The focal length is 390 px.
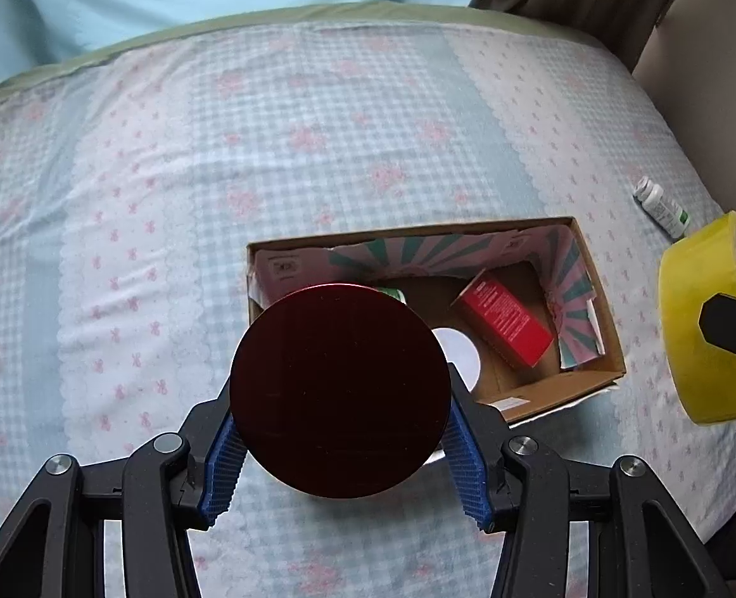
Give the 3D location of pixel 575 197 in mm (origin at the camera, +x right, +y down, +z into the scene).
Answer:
(296, -138, 483)

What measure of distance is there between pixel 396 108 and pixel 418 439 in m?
0.494

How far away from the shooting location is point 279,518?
0.314 m

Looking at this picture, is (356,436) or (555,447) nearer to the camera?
(356,436)

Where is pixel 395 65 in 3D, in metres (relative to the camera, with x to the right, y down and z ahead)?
(0.046, -0.353, 0.516)

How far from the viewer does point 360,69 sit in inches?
19.74

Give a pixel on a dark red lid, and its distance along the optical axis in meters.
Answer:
(339, 391), 0.087 meters

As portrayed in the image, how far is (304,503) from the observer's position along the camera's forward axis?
1.059 ft

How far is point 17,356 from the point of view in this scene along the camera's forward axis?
0.310 meters

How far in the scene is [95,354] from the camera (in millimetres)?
332

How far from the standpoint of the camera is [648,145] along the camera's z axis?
557mm

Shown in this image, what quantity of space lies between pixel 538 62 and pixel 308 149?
1.605 ft

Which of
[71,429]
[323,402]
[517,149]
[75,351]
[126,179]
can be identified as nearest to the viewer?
[323,402]

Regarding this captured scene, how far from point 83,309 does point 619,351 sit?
550mm

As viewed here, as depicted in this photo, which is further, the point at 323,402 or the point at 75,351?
the point at 75,351

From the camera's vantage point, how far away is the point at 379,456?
0.087 meters

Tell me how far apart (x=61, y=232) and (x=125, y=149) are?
13.9 centimetres

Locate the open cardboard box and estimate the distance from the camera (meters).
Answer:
(582, 384), 0.310 meters

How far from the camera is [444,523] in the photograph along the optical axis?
1.084 ft

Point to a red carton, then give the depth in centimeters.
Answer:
[503,318], 36.7 centimeters
